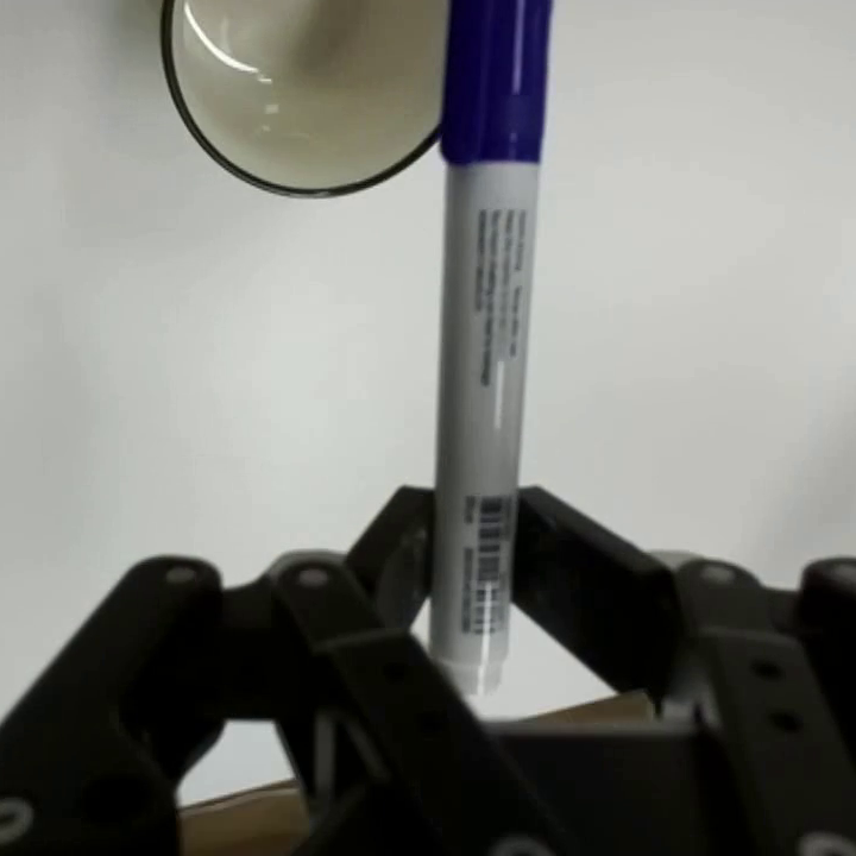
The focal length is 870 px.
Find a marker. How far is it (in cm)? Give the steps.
Location: (480, 449)
Edges: (441, 342), (526, 348)
Size in pixels = sqrt((526 - 441)**2 + (348 - 342)**2) = 85 px
Actual size ~ 1.4 cm
Distance from the camera = focal length * actual size / size in pixels = 870 * 1.4 / 85 = 14.3 cm
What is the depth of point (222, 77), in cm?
30.8
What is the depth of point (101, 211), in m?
0.359
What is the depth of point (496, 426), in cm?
14.7
